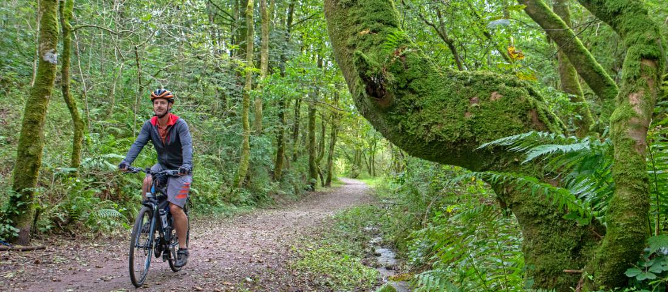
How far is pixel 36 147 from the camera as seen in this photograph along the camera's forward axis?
5.56 m

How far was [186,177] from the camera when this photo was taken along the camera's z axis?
4.80 m

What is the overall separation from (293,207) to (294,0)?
963cm

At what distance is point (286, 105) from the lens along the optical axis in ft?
65.7

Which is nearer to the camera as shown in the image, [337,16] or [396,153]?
[337,16]

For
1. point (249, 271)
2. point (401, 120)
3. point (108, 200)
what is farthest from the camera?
point (108, 200)

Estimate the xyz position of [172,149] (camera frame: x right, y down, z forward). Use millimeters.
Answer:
(-2098, 47, 4859)

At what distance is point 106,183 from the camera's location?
289 inches

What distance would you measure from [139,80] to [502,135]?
10.3 metres

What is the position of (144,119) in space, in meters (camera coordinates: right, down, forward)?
(-5.31, -0.75, 10.48)

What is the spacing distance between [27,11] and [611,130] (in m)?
11.9

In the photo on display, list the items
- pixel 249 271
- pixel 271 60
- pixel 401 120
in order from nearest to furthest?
pixel 401 120 → pixel 249 271 → pixel 271 60

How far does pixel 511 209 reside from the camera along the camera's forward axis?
2545mm

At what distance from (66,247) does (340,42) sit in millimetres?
5661

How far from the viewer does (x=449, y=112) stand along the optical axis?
8.45ft

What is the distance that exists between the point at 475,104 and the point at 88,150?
8.10 meters

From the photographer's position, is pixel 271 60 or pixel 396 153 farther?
pixel 271 60

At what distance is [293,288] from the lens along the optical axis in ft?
16.8

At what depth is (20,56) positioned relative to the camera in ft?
31.2

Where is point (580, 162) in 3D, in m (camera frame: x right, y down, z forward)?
(1.39, 0.09, 2.11)

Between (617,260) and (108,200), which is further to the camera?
(108,200)

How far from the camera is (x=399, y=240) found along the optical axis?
27.0ft

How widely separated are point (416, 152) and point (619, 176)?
1198mm
